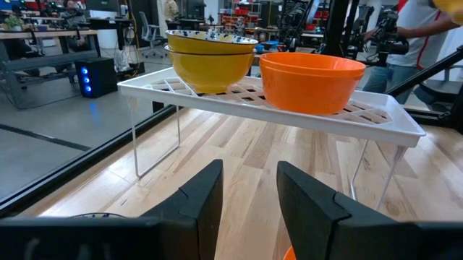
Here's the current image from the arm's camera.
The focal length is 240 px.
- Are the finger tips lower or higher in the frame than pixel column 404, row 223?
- Higher
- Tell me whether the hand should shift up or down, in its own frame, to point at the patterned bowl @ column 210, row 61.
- Up
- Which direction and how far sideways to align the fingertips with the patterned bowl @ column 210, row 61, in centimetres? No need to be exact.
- Left 4 cm
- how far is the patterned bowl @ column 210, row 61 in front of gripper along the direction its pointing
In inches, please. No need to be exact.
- 7 in
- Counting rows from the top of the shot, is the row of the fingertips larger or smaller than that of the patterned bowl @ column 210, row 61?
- Larger
